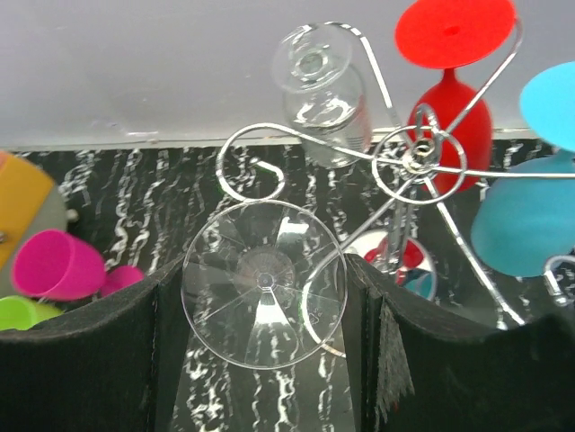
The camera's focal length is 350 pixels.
Of the spot at (544, 391) and the spot at (376, 123), the camera is farther from the spot at (376, 123).
The camera sees the spot at (248, 102) at a depth of 58.7 cm.
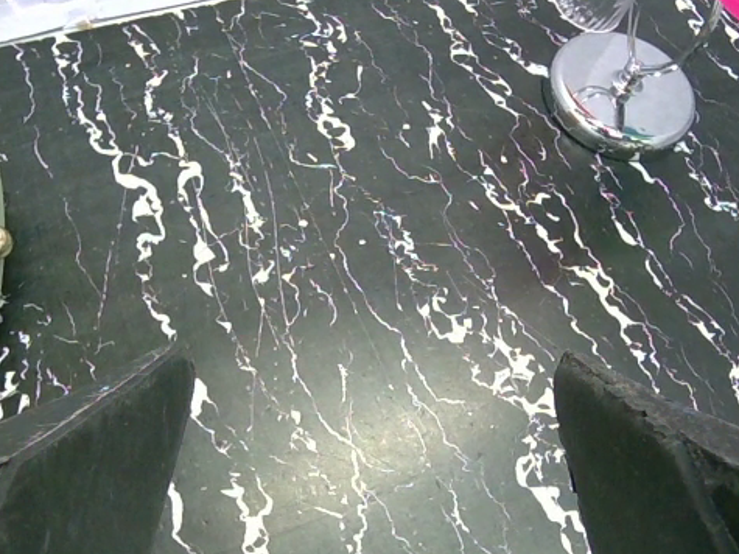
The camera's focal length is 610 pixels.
Of the spot at (100, 139) and the spot at (383, 553), the camera is farther from the spot at (100, 139).
The camera sees the spot at (377, 84) at a depth of 55.8 cm.
